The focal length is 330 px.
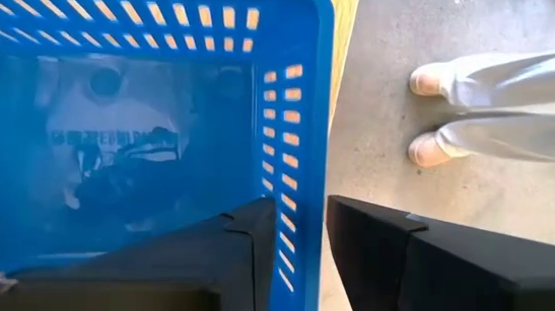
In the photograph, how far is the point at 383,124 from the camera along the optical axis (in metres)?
1.013

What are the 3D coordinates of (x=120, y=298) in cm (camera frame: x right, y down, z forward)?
(-1.7, 1.6, 3.5)

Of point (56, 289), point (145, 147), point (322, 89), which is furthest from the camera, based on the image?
point (145, 147)

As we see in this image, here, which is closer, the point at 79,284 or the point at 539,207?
the point at 79,284

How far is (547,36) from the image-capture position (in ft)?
3.752

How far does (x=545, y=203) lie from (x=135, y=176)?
58.27 inches

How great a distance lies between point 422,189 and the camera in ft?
3.512

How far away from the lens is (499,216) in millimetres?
1162

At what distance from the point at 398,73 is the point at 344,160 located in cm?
31.4

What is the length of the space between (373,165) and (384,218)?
38.70 inches

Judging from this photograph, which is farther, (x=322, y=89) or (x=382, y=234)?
(x=322, y=89)

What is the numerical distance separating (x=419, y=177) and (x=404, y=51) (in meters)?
0.400

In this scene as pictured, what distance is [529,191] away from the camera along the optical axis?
1.182 meters

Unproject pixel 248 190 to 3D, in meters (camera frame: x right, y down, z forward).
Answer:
(-0.016, 0.019, 0.178)

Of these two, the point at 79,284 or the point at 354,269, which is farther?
the point at 354,269

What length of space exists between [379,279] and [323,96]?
57 millimetres

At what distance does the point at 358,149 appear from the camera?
3.287 ft

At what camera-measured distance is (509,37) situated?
43.55 inches

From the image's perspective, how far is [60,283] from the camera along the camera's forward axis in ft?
0.113

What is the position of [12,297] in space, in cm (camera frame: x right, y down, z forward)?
(-2.9, 1.6, 3.4)

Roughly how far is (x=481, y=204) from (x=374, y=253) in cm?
127.2

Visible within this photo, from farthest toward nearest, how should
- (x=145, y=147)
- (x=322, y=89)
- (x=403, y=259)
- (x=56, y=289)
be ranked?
(x=145, y=147) > (x=322, y=89) > (x=403, y=259) > (x=56, y=289)

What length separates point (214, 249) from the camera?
0.057 m
